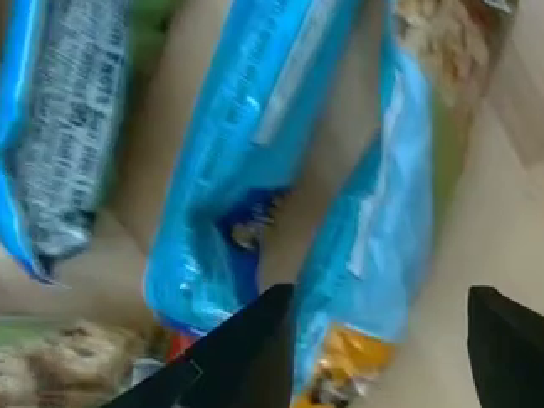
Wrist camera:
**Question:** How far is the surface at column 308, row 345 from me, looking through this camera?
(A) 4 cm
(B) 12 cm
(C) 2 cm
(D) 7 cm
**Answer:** (B) 12 cm

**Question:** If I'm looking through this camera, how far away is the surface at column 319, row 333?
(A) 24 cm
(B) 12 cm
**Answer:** (B) 12 cm

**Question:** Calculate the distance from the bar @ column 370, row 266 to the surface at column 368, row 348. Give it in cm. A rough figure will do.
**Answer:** 2 cm

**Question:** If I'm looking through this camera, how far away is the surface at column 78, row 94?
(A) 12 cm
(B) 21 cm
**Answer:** (A) 12 cm

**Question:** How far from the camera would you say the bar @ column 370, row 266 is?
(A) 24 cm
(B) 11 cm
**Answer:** (B) 11 cm

